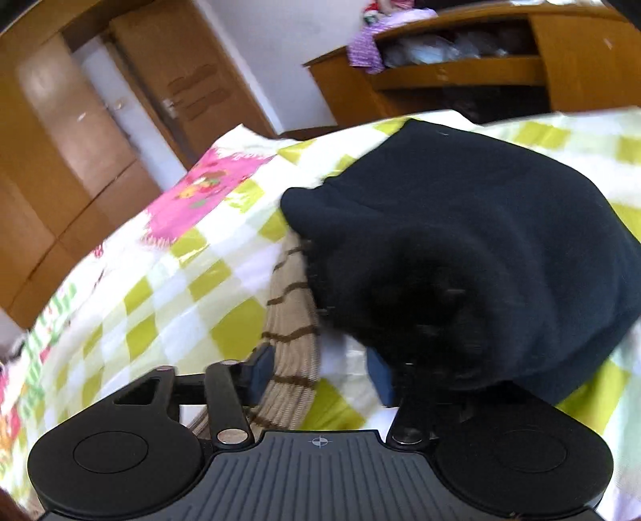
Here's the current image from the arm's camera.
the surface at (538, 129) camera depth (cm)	20.8
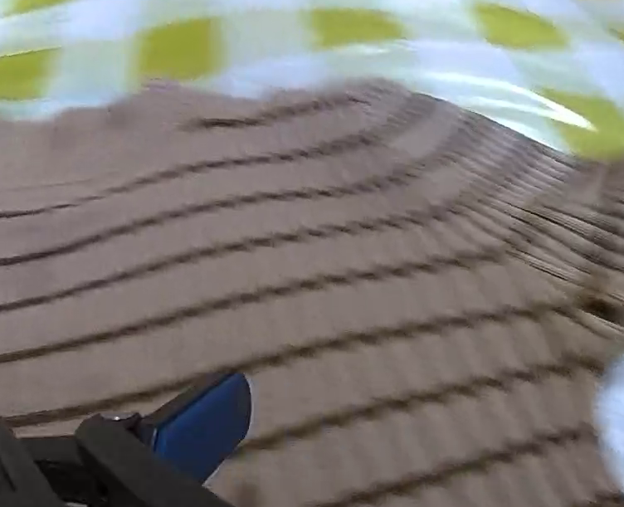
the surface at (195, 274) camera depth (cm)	23.4
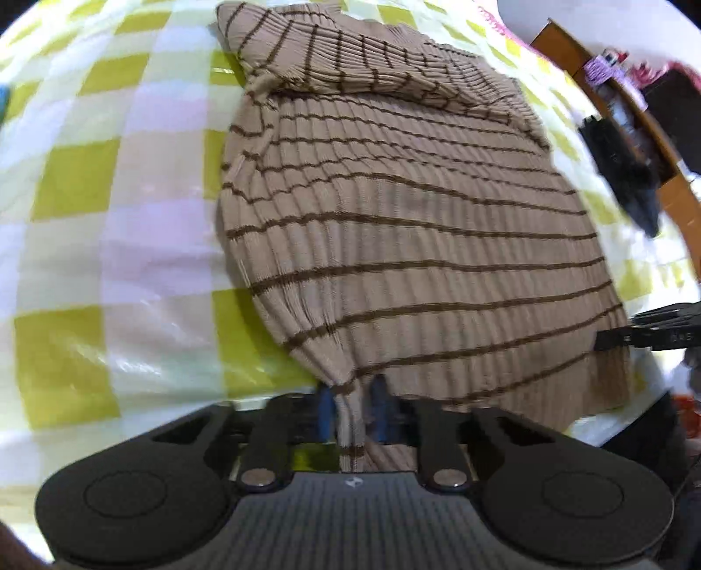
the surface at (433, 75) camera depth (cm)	25.5
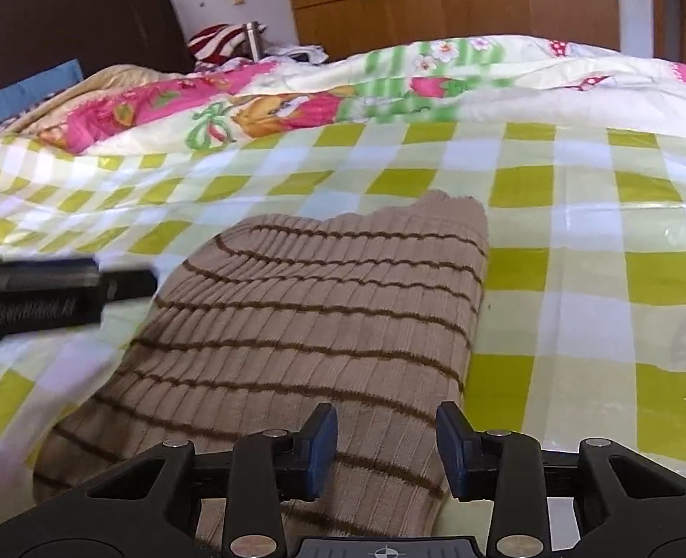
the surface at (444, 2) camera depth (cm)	181.9
